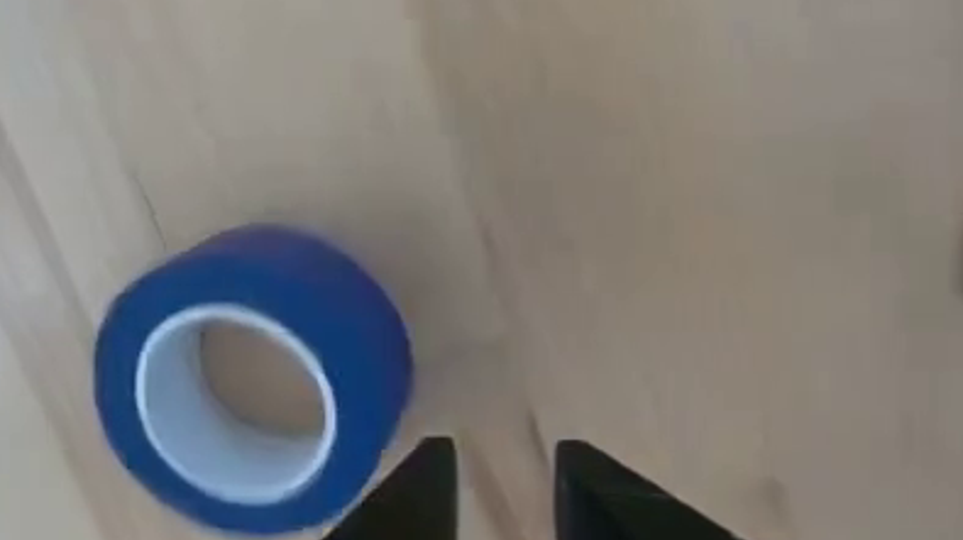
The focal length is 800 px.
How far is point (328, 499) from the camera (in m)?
0.161
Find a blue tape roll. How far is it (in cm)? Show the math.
Location: (252, 480)
Edge pixels: (111, 306), (384, 442)
Size in the image = sqrt((384 - 111)^2 + (442 - 306)^2) = 305 px
Physical size: about 6.0 cm
Depth = focal length * physical size / size in the image = 800 * 6.0 / 305 = 15.7 cm
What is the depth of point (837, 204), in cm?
14.6
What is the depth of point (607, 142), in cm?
15.0
